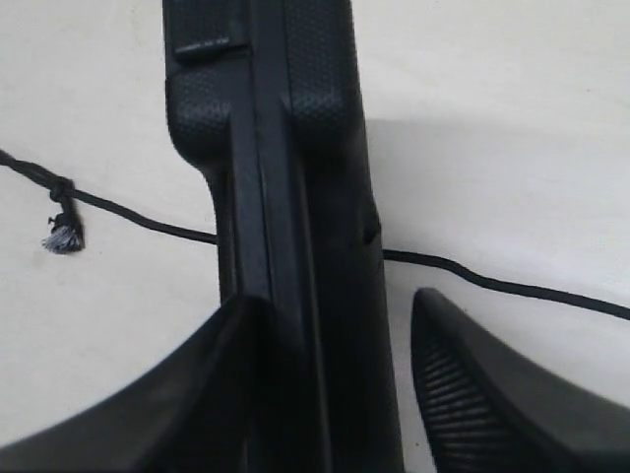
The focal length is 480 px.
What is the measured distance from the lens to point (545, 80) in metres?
0.29

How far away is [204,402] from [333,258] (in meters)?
0.06

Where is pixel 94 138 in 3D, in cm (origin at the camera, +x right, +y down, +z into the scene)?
(-17.8, -6.5, 39.7)

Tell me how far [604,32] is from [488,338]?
0.26 metres

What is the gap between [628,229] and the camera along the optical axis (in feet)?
0.89

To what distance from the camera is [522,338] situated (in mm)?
287

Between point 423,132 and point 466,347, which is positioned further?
point 423,132

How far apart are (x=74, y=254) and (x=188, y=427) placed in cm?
37.8

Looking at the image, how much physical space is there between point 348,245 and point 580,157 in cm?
21.2

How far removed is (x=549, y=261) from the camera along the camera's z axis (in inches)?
11.18

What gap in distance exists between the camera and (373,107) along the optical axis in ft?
1.05

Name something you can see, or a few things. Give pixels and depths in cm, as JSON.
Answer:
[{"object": "case", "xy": [285, 147], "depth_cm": 11.5}]

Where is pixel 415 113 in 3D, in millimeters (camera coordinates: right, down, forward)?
(65, -67, 312)

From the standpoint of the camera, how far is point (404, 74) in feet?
1.03

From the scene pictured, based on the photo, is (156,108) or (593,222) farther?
(156,108)

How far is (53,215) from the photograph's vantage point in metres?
0.41

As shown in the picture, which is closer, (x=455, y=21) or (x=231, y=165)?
(x=231, y=165)

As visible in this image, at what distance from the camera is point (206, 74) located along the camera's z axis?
0.12m
